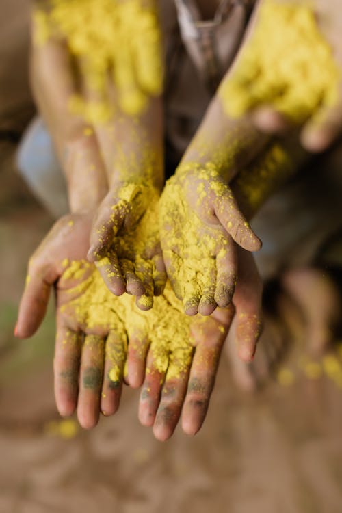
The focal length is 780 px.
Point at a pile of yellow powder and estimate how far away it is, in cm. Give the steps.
Pixel: (127, 319)
Opposite edges: (60, 281), (191, 355)
Apparent size = √((191 − 60)² + (355 − 281)²) = 150 px
True size ≈ 12.5 cm
Depth = focal length × true size ÷ apparent size = 780 × 12.5 ÷ 150 = 65.0 cm
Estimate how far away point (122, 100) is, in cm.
81.3
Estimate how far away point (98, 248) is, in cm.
60.8
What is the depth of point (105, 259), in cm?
61.0
